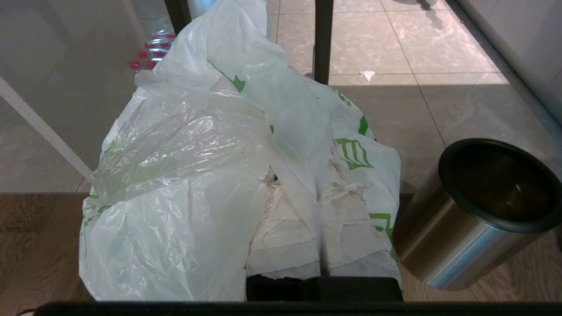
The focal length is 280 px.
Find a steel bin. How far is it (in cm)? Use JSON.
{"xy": [478, 215], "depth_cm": 49.0}
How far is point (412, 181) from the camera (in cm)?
89.2
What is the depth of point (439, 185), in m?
0.553
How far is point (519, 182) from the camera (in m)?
0.542
